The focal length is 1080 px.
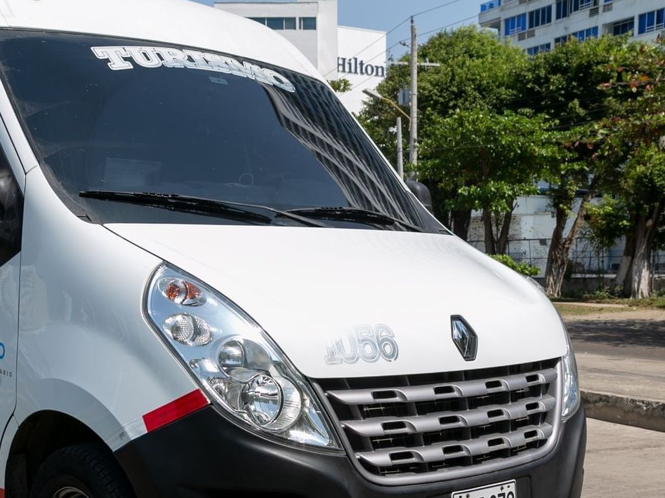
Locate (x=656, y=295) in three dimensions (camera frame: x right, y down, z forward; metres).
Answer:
(10.19, 1.47, 34.27)

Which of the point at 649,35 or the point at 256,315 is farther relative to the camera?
the point at 649,35

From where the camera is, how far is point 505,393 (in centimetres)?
349

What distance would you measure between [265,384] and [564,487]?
4.00 ft

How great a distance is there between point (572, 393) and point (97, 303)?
170 centimetres

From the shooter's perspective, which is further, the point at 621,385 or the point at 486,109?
the point at 486,109

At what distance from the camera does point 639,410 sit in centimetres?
793

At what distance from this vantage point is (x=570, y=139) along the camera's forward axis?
3258 cm

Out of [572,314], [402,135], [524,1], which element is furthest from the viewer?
[524,1]

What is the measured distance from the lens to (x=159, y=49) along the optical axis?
4383mm

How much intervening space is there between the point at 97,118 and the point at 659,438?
16.4 feet

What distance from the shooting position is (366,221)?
419cm

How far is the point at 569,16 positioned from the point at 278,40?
65635 mm

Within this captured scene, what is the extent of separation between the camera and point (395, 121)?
5557cm

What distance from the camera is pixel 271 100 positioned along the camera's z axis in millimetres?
4579

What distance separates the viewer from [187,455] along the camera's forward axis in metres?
3.01

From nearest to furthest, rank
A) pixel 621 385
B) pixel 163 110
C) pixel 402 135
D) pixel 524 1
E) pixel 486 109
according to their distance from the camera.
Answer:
pixel 163 110, pixel 621 385, pixel 486 109, pixel 402 135, pixel 524 1

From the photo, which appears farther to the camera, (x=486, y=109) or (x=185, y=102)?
(x=486, y=109)

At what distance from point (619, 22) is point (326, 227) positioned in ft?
206

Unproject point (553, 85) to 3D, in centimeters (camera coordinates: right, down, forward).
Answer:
(852, -632, 4196)

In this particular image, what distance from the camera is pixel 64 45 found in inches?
162

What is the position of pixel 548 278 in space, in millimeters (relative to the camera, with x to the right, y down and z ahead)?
(7147, 970, 36033)

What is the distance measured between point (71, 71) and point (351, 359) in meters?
1.69
